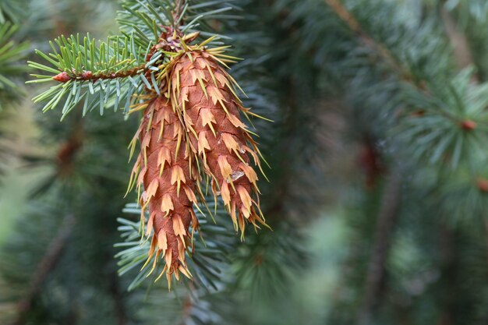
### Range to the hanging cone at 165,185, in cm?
31.3

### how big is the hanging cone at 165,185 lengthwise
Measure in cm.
7.2

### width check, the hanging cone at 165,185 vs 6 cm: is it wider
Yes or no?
no

